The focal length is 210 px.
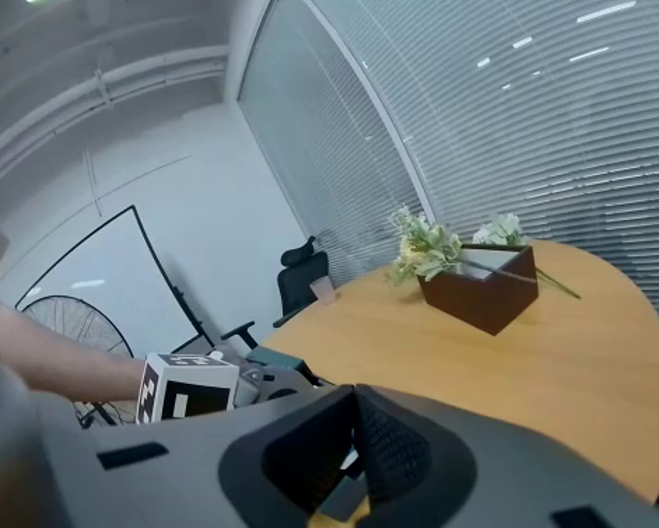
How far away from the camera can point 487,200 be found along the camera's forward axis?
1.900 feet

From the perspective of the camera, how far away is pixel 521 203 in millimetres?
490

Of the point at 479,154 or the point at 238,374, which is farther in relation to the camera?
the point at 479,154

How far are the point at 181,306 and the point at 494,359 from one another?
1.428 metres

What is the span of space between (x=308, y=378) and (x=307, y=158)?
123.1 centimetres

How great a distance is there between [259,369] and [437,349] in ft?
0.876

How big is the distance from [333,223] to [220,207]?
919mm

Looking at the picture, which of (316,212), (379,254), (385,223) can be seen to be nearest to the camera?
(385,223)

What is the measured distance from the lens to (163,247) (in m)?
1.408

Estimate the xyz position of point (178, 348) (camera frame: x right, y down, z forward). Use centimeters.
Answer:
(-92.9, 48.8, 109.8)

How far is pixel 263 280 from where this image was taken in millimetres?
1637

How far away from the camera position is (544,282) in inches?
10.81

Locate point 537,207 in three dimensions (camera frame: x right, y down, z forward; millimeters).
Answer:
(609, -182, 450)

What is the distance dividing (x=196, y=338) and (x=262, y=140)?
4.826 ft

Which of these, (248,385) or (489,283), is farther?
(489,283)

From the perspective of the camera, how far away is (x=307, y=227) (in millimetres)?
1619

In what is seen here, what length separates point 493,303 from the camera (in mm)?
242

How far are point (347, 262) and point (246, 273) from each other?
2.591ft

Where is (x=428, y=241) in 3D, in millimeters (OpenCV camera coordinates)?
(186, -44, 371)

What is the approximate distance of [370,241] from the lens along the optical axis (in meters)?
1.149

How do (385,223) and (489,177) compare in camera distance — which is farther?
(385,223)

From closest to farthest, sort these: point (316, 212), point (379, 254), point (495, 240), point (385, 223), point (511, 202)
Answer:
point (495, 240) < point (511, 202) < point (385, 223) < point (379, 254) < point (316, 212)

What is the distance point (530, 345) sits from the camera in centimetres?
19.5
